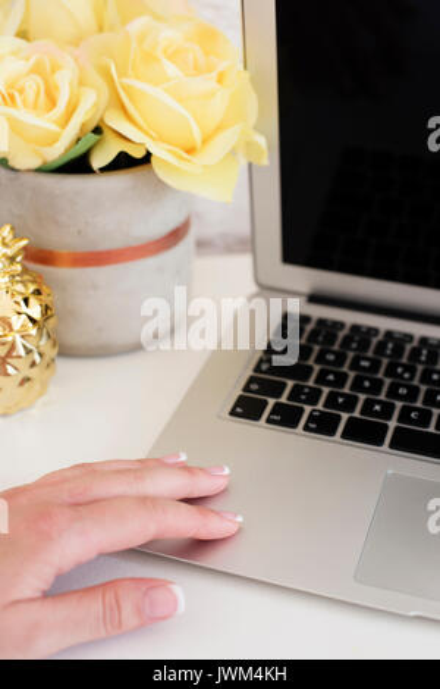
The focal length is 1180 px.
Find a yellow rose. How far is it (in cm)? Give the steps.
Location: (179, 103)
Endpoints: (122, 31), (236, 178)
Apparent span = √((236 - 122)² + (178 - 31)²) = 186 px
Real span ≈ 9.1 cm
Distance from the camera = focal length × real span / apparent span = 1180 × 9.1 / 186 = 57.7 cm
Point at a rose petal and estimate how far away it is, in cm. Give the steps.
Location: (204, 179)
Endpoints: (154, 171), (236, 181)
Apparent span = √((236 - 154)² + (181 - 171)²) = 83 px
Real span ≈ 4.1 cm
Distance from the camera = focal length × real span / apparent span = 1180 × 4.1 / 83 = 58.3 cm
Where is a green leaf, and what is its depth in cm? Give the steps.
Location: (74, 152)
Endpoints: (37, 171), (103, 132)
Apparent span = √((103 - 37)² + (171 - 132)²) = 77 px
Real span ≈ 3.7 cm
Distance from the camera = focal length × real span / apparent span = 1180 × 3.7 / 77 = 56.7 cm
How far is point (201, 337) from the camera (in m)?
0.669
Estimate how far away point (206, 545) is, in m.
0.527
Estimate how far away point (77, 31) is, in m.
0.593
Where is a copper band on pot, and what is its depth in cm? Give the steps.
Location: (107, 254)
Endpoints: (25, 260), (187, 235)
Apparent span = √((187 - 25)² + (260 - 235)²) = 164 px
Real span ≈ 8.4 cm
Distance from the camera = focal length × real span / apparent span = 1180 × 8.4 / 164 = 60.4 cm
